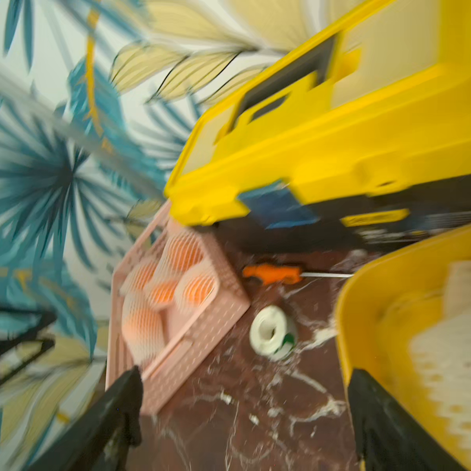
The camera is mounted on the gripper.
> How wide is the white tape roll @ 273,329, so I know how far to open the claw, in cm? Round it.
6 cm
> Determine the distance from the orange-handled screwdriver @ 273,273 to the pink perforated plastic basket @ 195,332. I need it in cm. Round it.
13 cm
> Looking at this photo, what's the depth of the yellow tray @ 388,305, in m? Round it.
0.26 m
